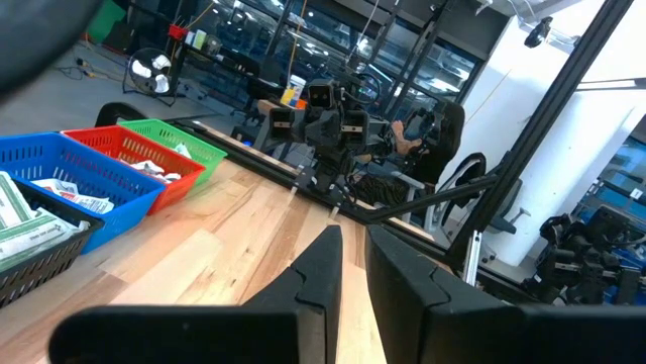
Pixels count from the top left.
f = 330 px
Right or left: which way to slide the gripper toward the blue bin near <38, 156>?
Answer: Left, judging by the image.
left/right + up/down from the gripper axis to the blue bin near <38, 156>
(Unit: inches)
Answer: Go 13.6 in to the left and 1.6 in down.
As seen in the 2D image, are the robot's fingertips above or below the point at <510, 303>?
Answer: In the 2D image, the robot's fingertips are above the point at <510, 303>.
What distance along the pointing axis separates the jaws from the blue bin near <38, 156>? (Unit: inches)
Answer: Roughly 10.5 in.
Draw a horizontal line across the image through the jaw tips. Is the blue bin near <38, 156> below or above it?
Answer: The blue bin near <38, 156> appears above the jaw tips in the image.
